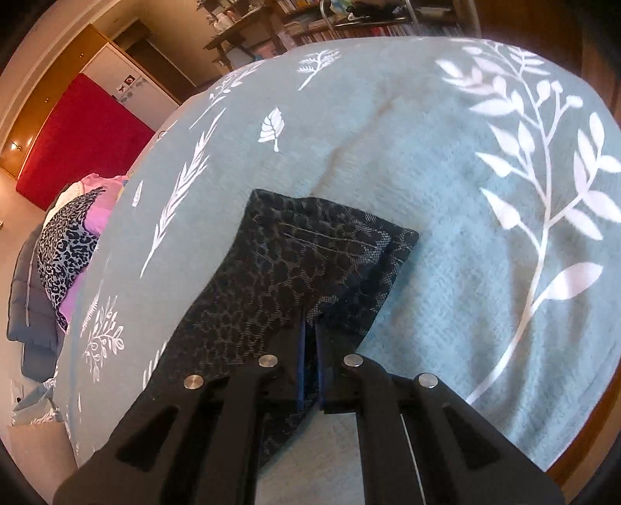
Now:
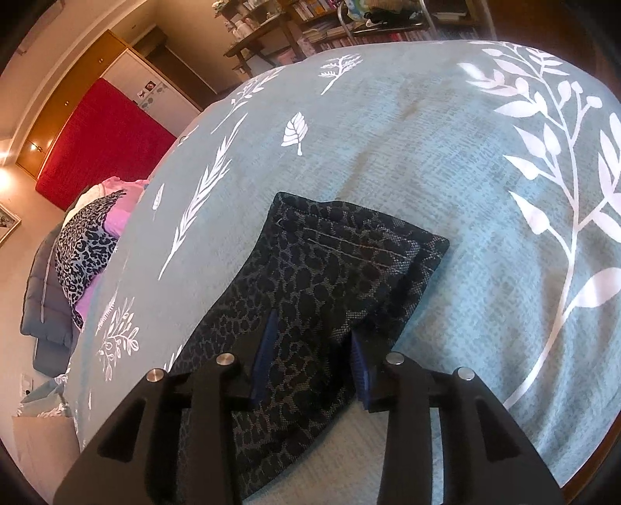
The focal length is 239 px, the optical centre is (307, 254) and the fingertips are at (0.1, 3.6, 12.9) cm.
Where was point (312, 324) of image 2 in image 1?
[292, 316]
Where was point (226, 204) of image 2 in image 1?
[205, 201]
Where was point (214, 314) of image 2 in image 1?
[195, 309]
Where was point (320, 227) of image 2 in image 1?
[296, 222]
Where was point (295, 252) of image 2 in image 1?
[272, 246]
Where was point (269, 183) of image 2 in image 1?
[247, 179]
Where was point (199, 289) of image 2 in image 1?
[180, 285]
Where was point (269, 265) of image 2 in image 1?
[247, 260]
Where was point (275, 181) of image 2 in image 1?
[253, 177]
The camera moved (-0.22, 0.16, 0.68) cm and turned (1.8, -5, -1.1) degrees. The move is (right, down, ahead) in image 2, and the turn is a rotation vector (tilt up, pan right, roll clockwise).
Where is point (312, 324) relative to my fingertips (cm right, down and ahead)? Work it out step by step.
Match in image 1: (292, 316)
Lens distortion: small
Corrected for the turn = (292, 316) rotated by (-1.8, 5, 1.1) degrees = (312, 324)
Disparity in x = 312 - 312 = 0 px, too small to triangulate
Depth by eye: about 12.7 cm
Right of the camera = (x - centre x) * depth / focal length = (312 - 307) * 12.7 / 239 = 0.3 cm
Down from the camera = (y - centre y) * depth / focal length = (324 - 254) * 12.7 / 239 = 3.7 cm
From the fingertips = (right, down, depth) - fingertips = (0.3, 3.7, 12.7) - (0.1, 3.6, 12.9) = (0.2, 0.1, -0.2) cm
Is that point where the fingertips would close? yes
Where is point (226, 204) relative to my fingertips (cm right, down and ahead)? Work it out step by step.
Match in image 1: (205, 201)
Lens distortion: small
Corrected for the turn = (205, 201) rotated by (-1.8, 5, 1.1) degrees = (230, 209)
Disparity in y = 209 - 204 = 5 px, too small to triangulate
Depth by eye: about 28.8 cm
Right of the camera: about -10.3 cm
Down from the camera: about -6.3 cm
From the fingertips = (right, down, depth) - fingertips = (-10.3, -6.3, 28.8) - (0.1, 3.6, 12.9) = (-10.4, -9.9, 15.9) cm
Is that point where the fingertips would close? no
